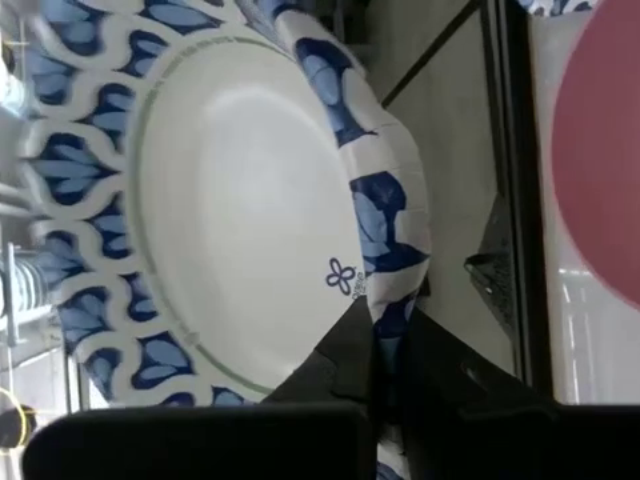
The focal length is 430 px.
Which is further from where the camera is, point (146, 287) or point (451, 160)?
point (451, 160)

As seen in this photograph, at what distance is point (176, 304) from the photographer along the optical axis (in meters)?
0.184

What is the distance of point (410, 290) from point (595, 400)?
30.9cm

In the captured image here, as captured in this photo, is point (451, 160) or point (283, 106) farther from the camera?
point (451, 160)

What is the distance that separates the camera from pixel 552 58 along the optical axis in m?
0.317

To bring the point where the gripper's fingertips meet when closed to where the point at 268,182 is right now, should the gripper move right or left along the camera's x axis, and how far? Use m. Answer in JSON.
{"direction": "left", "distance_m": 0.034}

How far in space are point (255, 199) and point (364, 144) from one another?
8.5cm

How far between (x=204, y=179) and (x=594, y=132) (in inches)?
7.14

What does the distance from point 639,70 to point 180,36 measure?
195mm

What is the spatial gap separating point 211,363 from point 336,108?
0.126 metres

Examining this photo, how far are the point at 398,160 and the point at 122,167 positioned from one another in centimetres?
14.2

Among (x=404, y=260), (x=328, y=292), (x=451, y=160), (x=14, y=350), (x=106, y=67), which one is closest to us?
(x=404, y=260)

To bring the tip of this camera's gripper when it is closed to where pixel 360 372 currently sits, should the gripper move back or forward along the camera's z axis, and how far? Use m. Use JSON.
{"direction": "back", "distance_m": 0.042}

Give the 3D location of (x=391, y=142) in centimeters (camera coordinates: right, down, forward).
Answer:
(1.3, -1.8, 8.1)

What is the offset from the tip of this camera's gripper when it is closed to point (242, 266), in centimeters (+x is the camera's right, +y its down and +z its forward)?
(-4.5, -1.0, 5.7)

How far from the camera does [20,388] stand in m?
2.684

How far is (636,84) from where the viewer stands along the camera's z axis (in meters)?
0.189

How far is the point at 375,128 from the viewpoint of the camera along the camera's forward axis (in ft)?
0.264

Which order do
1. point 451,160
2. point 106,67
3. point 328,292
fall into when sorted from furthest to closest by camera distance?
point 451,160 → point 106,67 → point 328,292

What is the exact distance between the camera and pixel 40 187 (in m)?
0.175

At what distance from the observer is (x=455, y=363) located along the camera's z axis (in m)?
0.069

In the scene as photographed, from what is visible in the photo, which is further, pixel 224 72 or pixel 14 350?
pixel 14 350

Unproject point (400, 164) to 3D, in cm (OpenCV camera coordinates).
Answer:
(1.5, -1.4, 8.0)

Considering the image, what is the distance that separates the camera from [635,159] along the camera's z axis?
0.195 meters

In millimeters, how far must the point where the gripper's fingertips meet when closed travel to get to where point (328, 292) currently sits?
32

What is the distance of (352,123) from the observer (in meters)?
0.081

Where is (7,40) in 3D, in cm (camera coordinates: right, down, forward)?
(-182.3, -116.4, 260.6)
